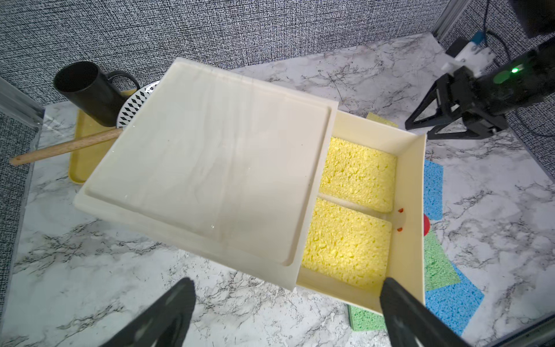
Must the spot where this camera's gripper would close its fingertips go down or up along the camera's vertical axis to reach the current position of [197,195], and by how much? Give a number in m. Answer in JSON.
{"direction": "up", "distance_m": 0.035}

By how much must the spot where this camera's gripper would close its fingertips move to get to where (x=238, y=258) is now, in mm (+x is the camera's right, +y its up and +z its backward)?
(-35, -9, -56)

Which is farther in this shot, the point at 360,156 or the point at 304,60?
the point at 304,60

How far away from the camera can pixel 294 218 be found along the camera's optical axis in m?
0.166

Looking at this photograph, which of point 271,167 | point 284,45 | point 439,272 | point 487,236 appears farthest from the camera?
point 284,45

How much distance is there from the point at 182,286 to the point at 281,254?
0.082 metres

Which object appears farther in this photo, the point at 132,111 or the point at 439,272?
the point at 132,111

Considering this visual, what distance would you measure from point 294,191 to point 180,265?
0.292 metres

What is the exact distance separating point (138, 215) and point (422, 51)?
777mm

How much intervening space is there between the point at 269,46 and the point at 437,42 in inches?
20.36

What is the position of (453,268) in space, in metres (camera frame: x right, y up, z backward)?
(0.289, -0.146, -0.331)

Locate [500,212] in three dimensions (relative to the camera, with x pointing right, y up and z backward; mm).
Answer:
(454, -70, -406)

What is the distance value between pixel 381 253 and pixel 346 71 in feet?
1.572

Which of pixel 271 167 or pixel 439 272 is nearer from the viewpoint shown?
pixel 271 167

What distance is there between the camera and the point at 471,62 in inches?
11.11

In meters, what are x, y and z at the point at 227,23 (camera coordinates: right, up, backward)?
(-0.133, 0.339, -0.458)

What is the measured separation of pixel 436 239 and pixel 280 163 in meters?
0.349

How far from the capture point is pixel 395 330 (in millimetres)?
71

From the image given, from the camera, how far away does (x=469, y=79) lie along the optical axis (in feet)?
0.900

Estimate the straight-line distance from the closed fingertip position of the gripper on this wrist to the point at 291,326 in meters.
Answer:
0.288

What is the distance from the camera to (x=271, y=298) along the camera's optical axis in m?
0.333

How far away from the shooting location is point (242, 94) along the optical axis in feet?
0.697

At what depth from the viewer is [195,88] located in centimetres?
21.1

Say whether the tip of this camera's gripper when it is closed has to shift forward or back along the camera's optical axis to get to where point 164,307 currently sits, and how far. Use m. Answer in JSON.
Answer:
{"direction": "back", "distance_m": 0.022}

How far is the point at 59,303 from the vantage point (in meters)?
0.319

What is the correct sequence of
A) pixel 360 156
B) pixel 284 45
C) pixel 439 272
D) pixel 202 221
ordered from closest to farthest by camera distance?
pixel 202 221 → pixel 360 156 → pixel 439 272 → pixel 284 45

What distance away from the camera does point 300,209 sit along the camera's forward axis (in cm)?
16.9
